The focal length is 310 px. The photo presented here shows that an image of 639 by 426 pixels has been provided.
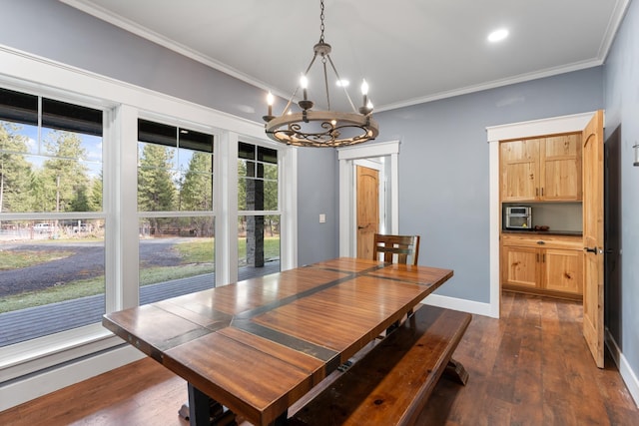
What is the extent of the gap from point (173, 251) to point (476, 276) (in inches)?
132

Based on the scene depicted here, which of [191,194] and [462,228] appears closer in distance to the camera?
[191,194]

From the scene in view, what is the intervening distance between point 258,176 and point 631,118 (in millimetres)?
3283

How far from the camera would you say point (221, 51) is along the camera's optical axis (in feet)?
9.25

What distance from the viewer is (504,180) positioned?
4.78 meters

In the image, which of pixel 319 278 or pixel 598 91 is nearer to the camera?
pixel 319 278

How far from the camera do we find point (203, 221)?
3.10 meters

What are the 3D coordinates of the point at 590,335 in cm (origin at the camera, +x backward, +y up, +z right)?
(-268, -108, 238)

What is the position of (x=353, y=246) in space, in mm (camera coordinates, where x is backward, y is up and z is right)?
(-4812, -534, 542)

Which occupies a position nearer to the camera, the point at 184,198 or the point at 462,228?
the point at 184,198

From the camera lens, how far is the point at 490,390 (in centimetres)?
213

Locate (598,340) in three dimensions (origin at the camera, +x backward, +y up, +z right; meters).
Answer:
(-2.41, -1.01, 2.20)

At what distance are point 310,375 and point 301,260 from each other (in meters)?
3.12

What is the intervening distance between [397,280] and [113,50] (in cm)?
276

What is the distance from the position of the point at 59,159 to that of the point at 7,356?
136 cm

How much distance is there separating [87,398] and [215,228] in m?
1.64

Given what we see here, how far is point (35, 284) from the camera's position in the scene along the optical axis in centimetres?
218

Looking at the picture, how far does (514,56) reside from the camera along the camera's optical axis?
2.90 metres

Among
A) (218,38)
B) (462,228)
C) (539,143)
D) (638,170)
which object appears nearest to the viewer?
(638,170)

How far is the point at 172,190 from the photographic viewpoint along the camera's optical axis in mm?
2859

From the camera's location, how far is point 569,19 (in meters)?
2.35

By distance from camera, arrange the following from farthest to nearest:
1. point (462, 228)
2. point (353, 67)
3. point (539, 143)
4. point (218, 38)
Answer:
point (539, 143), point (462, 228), point (353, 67), point (218, 38)

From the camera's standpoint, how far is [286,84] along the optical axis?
351 centimetres
